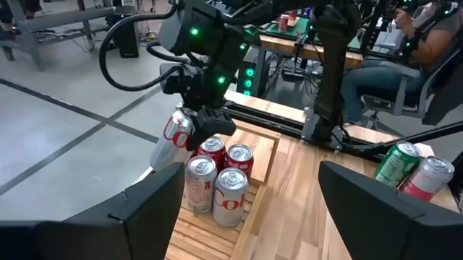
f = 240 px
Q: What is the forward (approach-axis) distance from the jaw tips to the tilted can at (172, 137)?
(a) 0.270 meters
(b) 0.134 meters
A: a
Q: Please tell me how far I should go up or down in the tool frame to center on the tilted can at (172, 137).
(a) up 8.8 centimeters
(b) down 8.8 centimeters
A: b
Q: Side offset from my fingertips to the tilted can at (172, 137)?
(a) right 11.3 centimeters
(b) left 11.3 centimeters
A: b
